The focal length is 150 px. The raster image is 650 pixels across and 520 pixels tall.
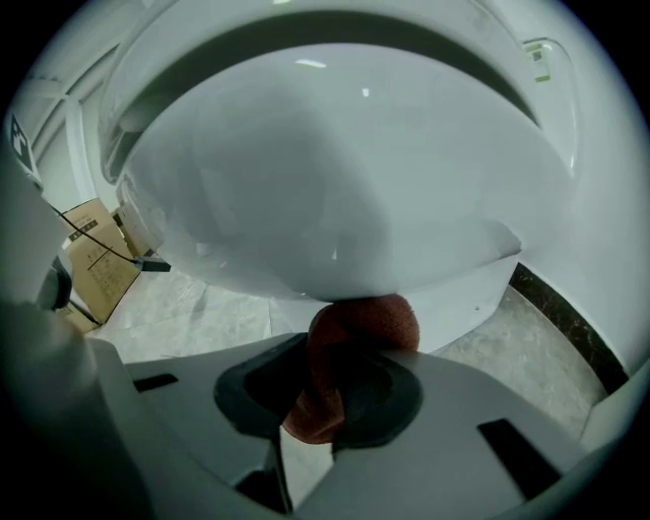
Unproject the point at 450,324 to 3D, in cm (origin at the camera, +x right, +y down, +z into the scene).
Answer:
(28.5, 14.6, 26.9)

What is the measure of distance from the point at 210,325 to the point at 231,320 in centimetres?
7.9

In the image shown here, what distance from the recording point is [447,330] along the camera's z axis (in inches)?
10.68

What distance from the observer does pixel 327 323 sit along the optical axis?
92mm

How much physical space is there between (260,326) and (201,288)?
1.305 ft

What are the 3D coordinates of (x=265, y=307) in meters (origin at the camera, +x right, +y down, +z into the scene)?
(-0.184, 0.153, 0.461)

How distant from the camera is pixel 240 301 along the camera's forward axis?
492mm

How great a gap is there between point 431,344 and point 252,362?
0.384m

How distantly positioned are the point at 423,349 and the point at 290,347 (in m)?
0.354

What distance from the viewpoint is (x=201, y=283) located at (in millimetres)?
598

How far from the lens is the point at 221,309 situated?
46.7cm

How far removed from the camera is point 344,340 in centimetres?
8.9

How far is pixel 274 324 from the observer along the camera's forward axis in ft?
1.332

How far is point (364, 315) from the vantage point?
0.088 metres
